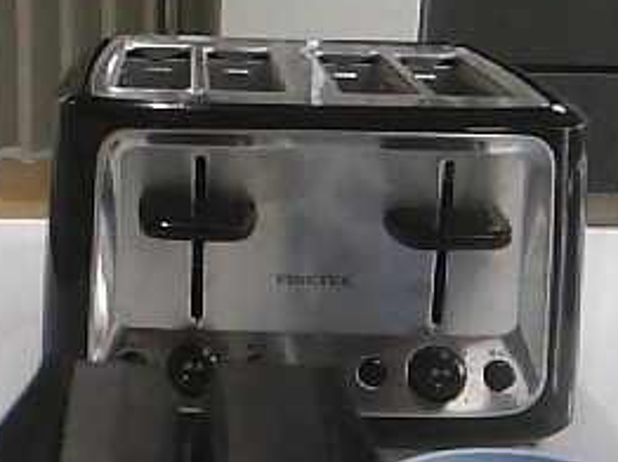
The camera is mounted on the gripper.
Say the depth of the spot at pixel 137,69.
61.0 centimeters.
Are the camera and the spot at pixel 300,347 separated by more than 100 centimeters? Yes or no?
No.
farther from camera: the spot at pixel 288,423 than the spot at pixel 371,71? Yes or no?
No.
